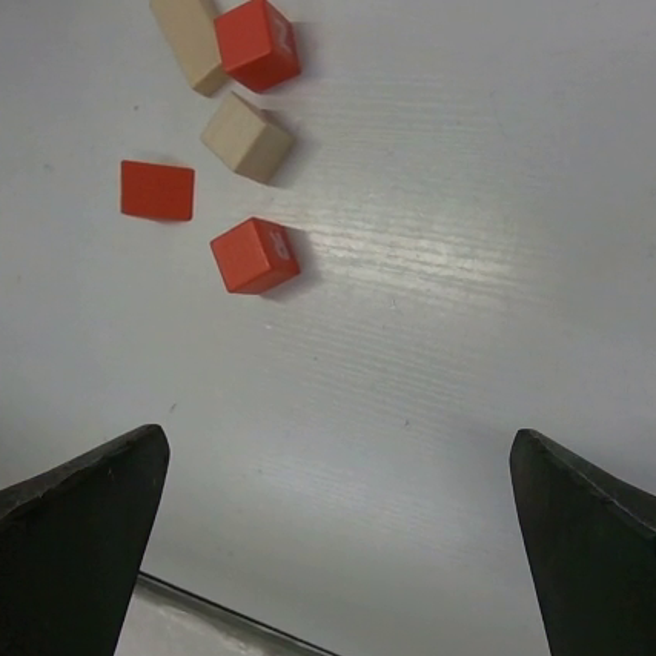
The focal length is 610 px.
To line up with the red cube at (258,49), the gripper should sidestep left.
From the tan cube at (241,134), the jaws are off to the right as seen in the photo.
